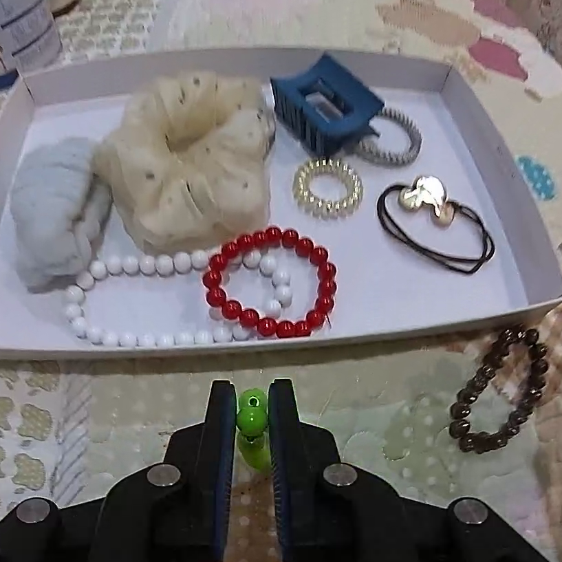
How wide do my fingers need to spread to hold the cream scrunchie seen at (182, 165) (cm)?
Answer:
9.3cm.
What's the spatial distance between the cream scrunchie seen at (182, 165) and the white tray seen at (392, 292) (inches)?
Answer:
5.1in.
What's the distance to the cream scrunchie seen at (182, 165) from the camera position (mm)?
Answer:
213mm.
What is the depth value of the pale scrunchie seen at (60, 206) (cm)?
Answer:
19.4cm.
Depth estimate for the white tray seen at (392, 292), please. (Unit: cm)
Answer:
22.0cm.
